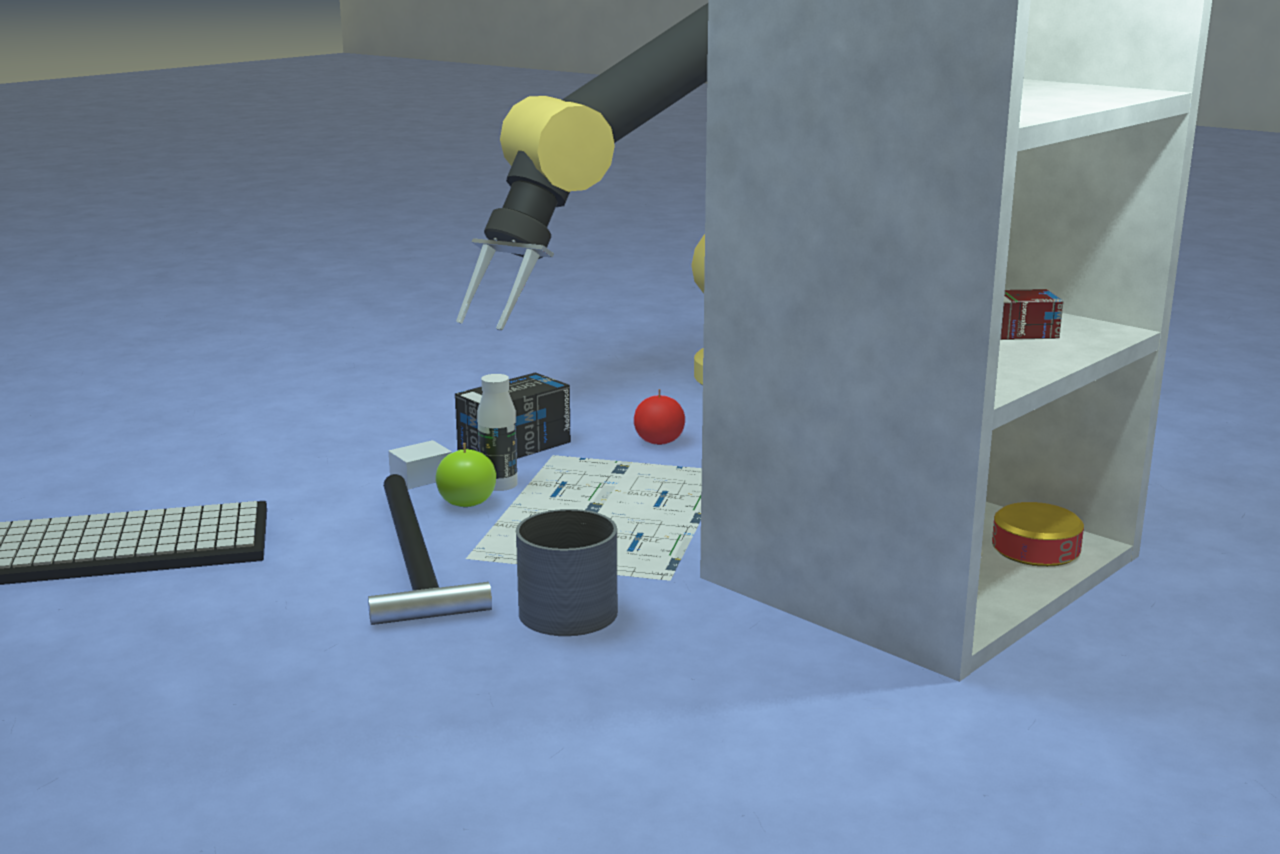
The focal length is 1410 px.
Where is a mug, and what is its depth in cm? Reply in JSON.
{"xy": [567, 575], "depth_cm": 123.7}
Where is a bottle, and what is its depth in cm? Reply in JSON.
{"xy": [498, 430], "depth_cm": 155.2}
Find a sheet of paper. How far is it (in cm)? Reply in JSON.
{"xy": [617, 492], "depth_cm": 157.2}
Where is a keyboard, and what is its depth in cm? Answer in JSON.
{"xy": [132, 542], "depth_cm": 140.7}
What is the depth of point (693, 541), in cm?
144.9
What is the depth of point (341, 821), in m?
1.000
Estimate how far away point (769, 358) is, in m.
1.238
